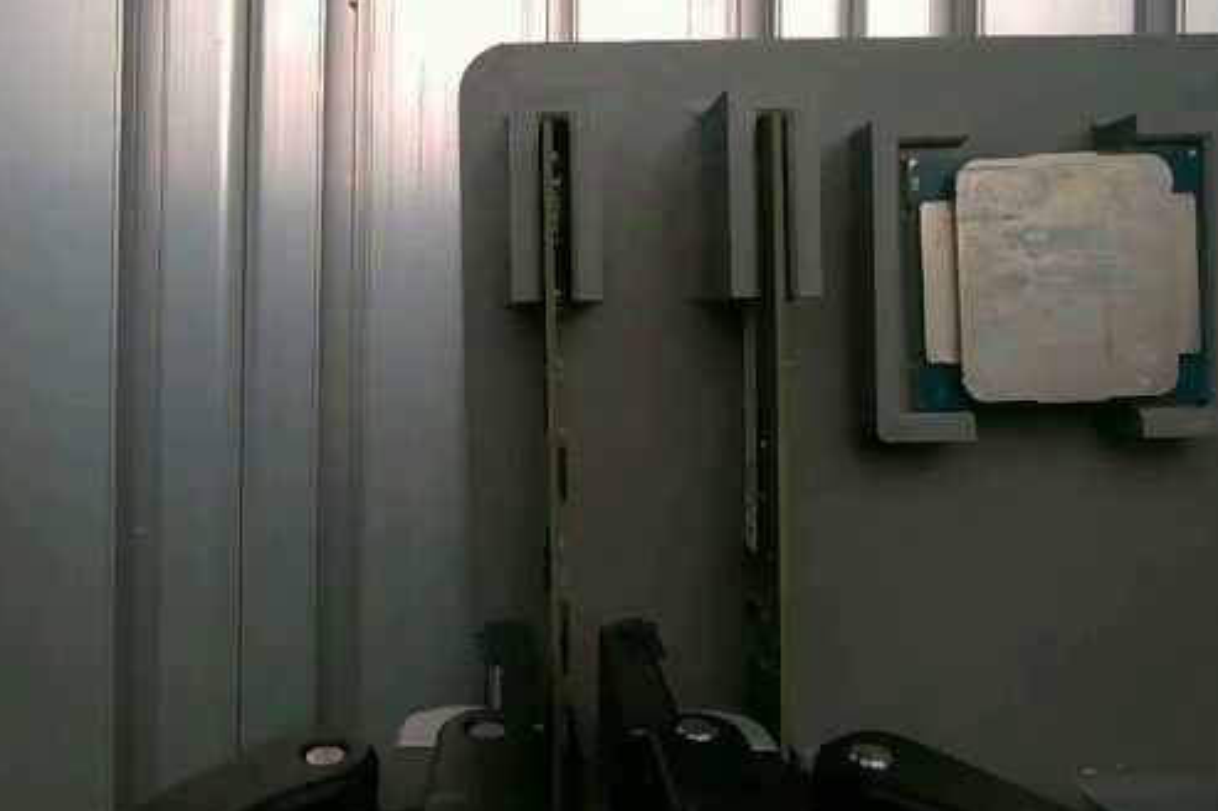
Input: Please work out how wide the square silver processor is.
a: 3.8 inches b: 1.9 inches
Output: b
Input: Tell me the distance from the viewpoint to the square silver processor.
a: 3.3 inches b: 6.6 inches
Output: b
